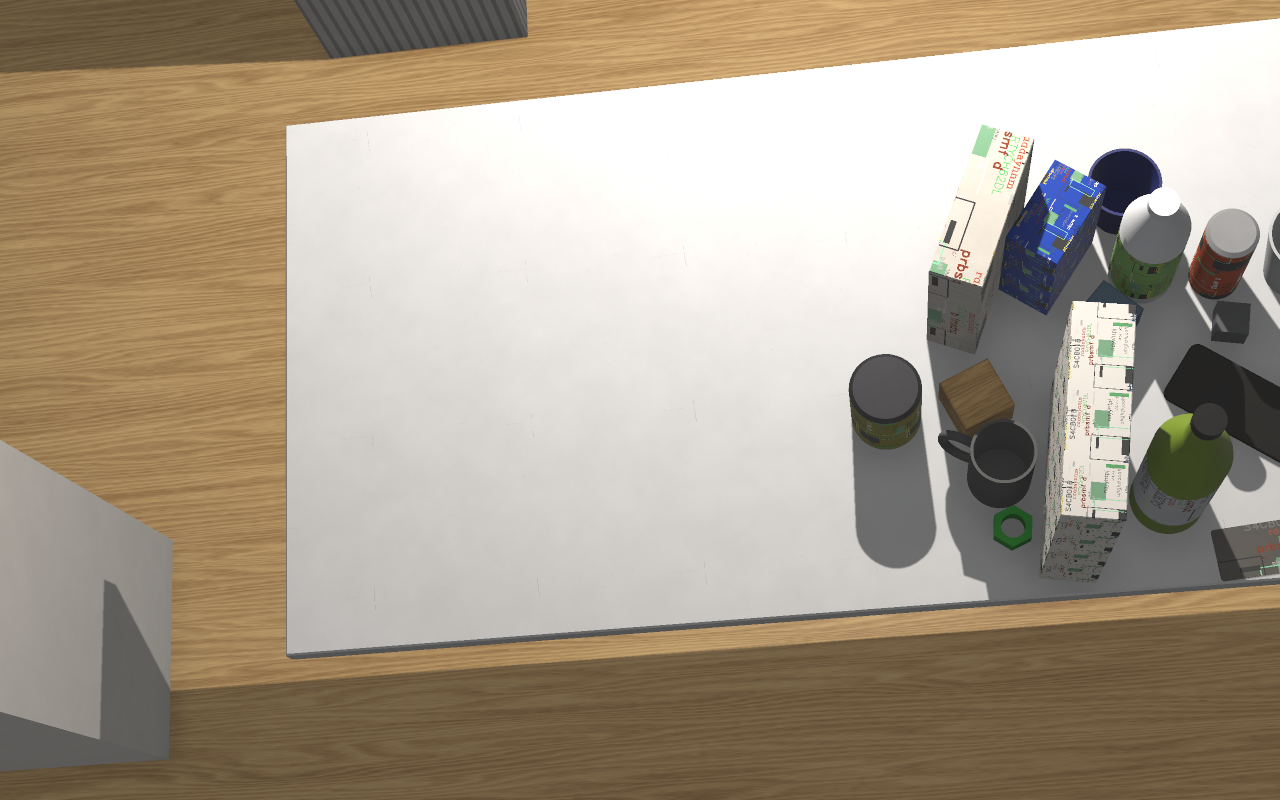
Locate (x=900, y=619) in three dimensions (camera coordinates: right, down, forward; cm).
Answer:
(39.7, 33.4, 293.5)

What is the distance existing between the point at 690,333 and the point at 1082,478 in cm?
53.9

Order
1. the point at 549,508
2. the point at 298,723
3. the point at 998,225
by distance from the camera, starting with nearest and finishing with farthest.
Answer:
the point at 998,225 < the point at 549,508 < the point at 298,723

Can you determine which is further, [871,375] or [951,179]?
[951,179]

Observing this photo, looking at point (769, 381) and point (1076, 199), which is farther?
point (769, 381)

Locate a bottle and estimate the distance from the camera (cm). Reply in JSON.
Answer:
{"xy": [1149, 246], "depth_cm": 191.1}

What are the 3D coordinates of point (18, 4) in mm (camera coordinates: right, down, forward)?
(-1114, -709, 3452)

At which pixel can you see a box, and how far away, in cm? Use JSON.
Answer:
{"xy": [1050, 237], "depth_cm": 192.2}

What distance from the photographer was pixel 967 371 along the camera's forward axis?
1999 mm

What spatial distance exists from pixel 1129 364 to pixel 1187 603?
1252mm

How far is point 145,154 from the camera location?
333.2 centimetres

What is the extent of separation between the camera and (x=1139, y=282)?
78.50 inches

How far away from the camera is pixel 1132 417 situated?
2020 mm

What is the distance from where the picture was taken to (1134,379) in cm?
203.1

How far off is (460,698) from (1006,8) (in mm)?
1437

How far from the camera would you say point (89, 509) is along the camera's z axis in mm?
2798

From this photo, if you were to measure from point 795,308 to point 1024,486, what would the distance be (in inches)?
12.80

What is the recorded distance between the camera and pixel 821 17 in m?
3.236

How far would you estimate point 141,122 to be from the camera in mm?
3351
